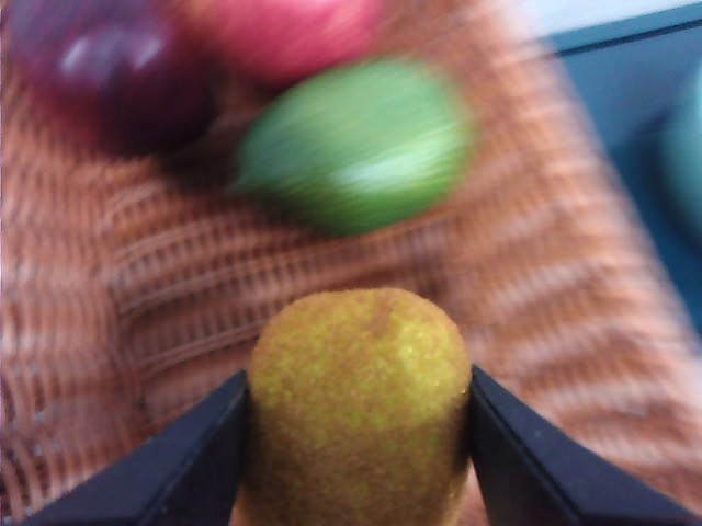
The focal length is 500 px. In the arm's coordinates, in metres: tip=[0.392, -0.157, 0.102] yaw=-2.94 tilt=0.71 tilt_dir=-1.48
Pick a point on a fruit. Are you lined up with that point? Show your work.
Fruit: pixel (364, 145)
Going straight down, the gripper lands at: (363, 383)
Error right in the picture: about 0.002 m
Error up in the picture: about 0.075 m
Picture right, in the arm's axes = (cos(yaw), sin(yaw)) = (cos(-2.94), sin(-2.94)) = (-0.980, -0.200)
Picture up, in the arm's axes = (-sin(yaw), cos(yaw)) = (0.200, -0.980)
Move = error right * picture right + error up * picture up = 0.002 * (-0.980, -0.200) + 0.075 * (0.200, -0.980) = (0.013, -0.074) m
Goal = tip + move = (0.392, -0.157) + (0.013, -0.074) = (0.405, -0.231) m
Length of the move = sqrt(0.013^2 + (-0.074)^2) = 0.075 m
Lined up (within 0.02 m)? 0.075 >= 0.02, so no
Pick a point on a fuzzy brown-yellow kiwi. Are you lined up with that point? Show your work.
Fuzzy brown-yellow kiwi: pixel (359, 373)
Going straight down, the gripper lands at: (363, 383)
Error right in the picture: about -0.003 m
Error up in the picture: about -0.001 m
Picture right, in the arm's axes = (cos(yaw), sin(yaw)) = (cos(-2.94), sin(-2.94)) = (-0.980, -0.200)
Picture up, in the arm's axes = (-sin(yaw), cos(yaw)) = (0.200, -0.980)
Move = error right * picture right + error up * picture up = -0.003 * (-0.980, -0.200) + (-0.001) * (0.200, -0.980) = (0.003, 0.002) m
Goal = tip + move = (0.392, -0.157) + (0.003, 0.002) = (0.395, -0.155) m
Length of the move = sqrt(0.003^2 + 0.002^2) = 0.004 m
Lined up (within 0.02 m)? 0.004 < 0.02, so yes
